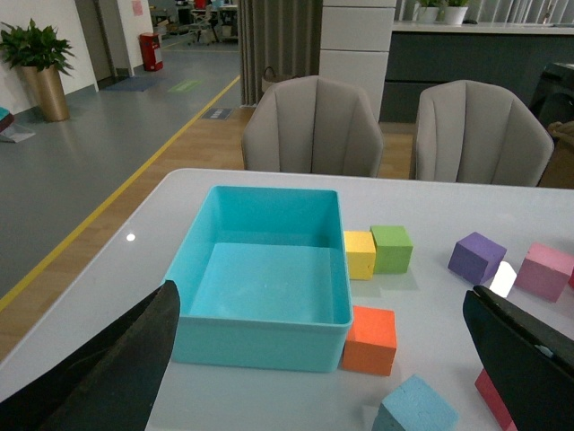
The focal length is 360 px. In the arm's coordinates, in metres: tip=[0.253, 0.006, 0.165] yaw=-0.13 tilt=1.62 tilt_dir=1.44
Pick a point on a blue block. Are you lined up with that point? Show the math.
Blue block: pixel (413, 408)
Spot straight below the gripper: below the picture
Error right in the picture ~ 0.128 m
Error up in the picture ~ 0.152 m
Picture right, in the arm's axes = (cos(yaw), sin(yaw)) = (cos(-0.13), sin(-0.13)) = (0.992, -0.130)
Picture up, in the arm's axes = (-sin(yaw), cos(yaw)) = (0.130, 0.992)
Move = error right * picture right + error up * picture up = 0.128 * (0.992, -0.130) + 0.152 * (0.130, 0.992) = (0.147, 0.134) m
Goal = tip + move = (0.253, 0.006) + (0.147, 0.134) = (0.400, 0.140) m
Length of the move = sqrt(0.147**2 + 0.134**2) = 0.199 m
Lined up (within 0.02 m)? 0.199 >= 0.02, so no
